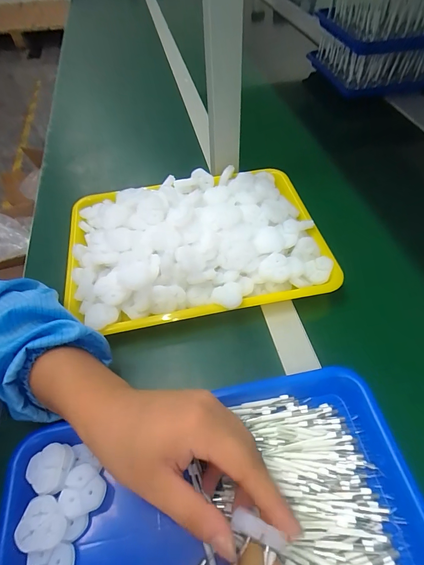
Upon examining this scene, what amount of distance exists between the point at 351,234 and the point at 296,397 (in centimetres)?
89.1

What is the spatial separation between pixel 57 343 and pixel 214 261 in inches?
7.70

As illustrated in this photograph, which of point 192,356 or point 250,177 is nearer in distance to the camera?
point 192,356

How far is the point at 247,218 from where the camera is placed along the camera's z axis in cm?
40.9

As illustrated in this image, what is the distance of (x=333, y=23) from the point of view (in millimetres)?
780

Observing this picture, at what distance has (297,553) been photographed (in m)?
0.25

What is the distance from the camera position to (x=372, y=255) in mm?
1068

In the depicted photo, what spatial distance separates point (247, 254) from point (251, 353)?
0.390 ft

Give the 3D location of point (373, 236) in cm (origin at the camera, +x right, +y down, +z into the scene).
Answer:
(51.7, -14.7, 104.5)

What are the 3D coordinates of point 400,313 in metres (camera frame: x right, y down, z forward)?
(0.590, 0.098, 1.022)

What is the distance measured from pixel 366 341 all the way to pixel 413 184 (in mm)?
501

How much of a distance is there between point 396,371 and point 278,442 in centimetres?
91.6

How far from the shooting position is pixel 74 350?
0.973 ft

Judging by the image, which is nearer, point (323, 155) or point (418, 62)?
point (418, 62)

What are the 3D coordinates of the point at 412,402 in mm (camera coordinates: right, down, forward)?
(628, 374, 1020)

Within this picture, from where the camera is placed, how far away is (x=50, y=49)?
1.95 metres

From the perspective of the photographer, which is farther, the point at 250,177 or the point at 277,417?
the point at 250,177

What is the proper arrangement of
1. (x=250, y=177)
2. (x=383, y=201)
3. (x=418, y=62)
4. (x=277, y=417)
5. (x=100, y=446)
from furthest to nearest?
(x=383, y=201) → (x=418, y=62) → (x=250, y=177) → (x=277, y=417) → (x=100, y=446)

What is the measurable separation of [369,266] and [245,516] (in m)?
1.02

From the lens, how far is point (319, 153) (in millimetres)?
1004

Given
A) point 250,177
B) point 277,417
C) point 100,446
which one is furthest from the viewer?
point 250,177

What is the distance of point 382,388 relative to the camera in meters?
1.07

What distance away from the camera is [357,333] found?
1114 millimetres
